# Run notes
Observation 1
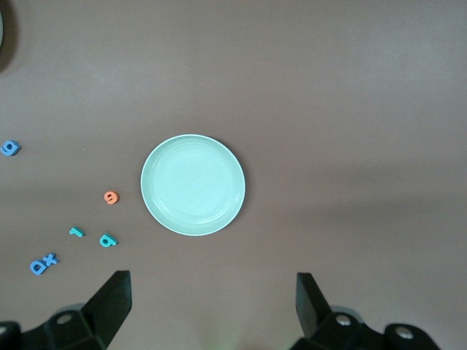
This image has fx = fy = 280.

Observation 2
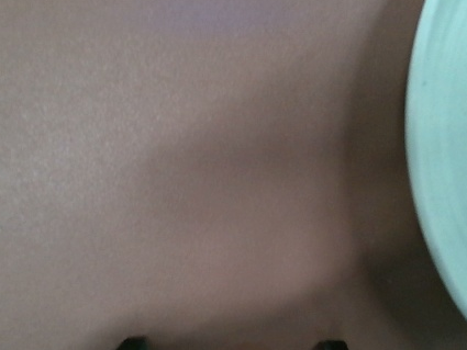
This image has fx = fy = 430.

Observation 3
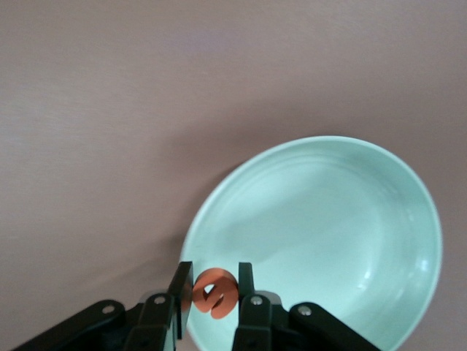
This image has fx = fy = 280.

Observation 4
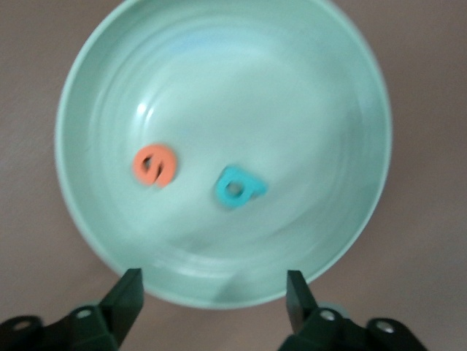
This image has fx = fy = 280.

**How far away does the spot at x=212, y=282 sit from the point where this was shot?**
19.3cm

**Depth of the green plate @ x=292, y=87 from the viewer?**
18.6cm

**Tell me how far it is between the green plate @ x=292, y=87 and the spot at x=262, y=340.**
19.6cm

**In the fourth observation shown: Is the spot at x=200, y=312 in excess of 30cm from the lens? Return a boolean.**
False

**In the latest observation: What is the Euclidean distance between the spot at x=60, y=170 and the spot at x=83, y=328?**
8.6cm

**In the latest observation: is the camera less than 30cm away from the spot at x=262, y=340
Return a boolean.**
True

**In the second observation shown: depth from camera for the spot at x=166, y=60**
14.3cm

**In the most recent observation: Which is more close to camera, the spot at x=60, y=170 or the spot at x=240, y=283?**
The spot at x=60, y=170

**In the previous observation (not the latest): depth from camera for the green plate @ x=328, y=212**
22.0cm

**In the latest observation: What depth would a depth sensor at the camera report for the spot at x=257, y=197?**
19.5cm

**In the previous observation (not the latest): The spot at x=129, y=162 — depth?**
19.7cm

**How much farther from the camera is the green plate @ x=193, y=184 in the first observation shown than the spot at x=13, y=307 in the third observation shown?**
35.2cm

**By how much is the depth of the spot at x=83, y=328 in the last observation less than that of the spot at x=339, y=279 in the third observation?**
13.0cm

